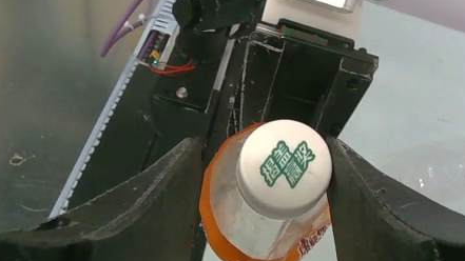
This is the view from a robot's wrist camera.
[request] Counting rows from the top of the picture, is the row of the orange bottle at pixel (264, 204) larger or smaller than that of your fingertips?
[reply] larger
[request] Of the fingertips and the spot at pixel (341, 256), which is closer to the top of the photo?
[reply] the fingertips
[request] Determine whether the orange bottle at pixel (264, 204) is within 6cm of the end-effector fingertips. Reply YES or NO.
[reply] YES
